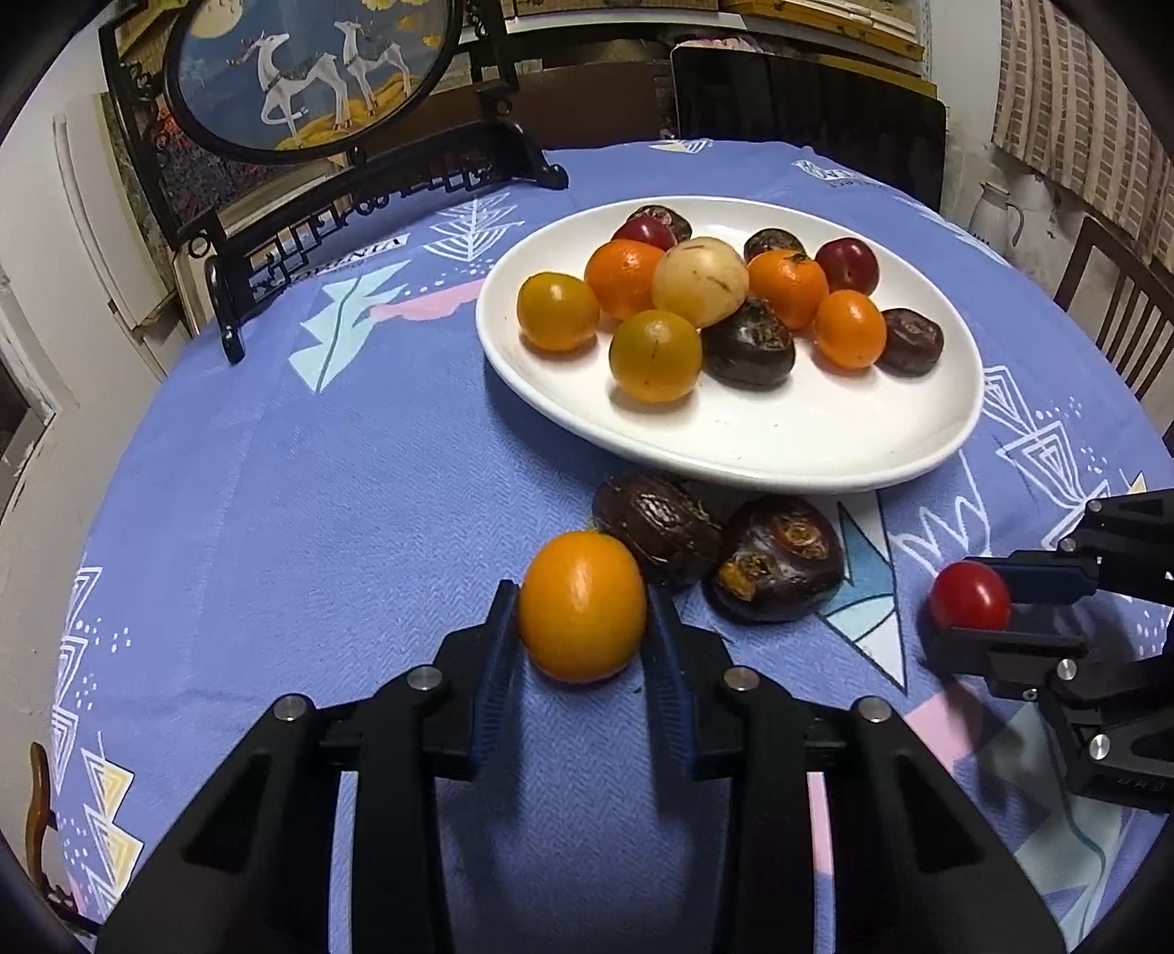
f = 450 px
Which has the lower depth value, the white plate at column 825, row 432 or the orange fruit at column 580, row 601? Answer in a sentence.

The orange fruit is in front.

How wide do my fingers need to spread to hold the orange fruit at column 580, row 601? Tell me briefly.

3.3 centimeters or so.

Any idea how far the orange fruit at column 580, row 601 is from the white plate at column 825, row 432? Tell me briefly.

Close to 12.6 centimeters.

